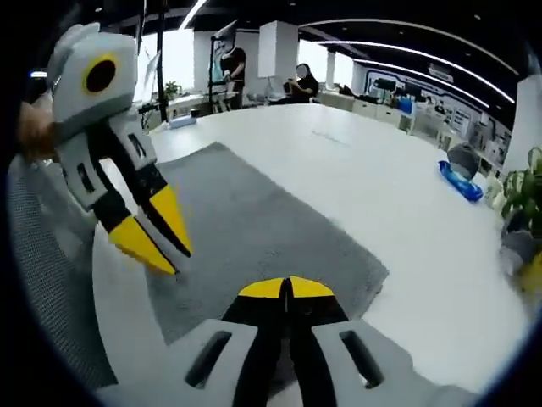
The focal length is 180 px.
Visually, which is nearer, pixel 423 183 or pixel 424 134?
pixel 423 183

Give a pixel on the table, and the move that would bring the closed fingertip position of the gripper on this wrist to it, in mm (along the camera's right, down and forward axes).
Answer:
[339,161], offset (105, -127, 216)

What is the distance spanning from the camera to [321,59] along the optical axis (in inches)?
173.63

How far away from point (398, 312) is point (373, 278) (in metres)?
0.045

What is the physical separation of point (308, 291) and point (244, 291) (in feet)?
0.113

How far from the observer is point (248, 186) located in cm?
25.3

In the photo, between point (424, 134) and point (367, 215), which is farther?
point (424, 134)

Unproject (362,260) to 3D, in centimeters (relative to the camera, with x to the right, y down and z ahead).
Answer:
(8.1, 6.4, 15.9)

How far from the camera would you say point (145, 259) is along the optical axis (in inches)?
3.22

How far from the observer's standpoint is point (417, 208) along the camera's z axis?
23.4 centimetres

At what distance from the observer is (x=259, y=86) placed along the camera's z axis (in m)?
3.085

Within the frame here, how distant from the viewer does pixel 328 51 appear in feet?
14.235

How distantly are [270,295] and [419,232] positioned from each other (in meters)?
0.225

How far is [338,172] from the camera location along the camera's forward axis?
306mm

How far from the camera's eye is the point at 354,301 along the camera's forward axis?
124mm

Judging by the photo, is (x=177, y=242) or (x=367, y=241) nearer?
(x=177, y=242)

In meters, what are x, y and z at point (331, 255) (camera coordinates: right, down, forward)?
(0.050, 0.058, 0.165)

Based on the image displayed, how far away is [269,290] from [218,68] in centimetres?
207.5

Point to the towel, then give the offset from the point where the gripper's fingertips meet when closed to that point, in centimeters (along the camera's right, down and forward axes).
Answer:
(262, 225), offset (-3.1, -2.5, 6.7)
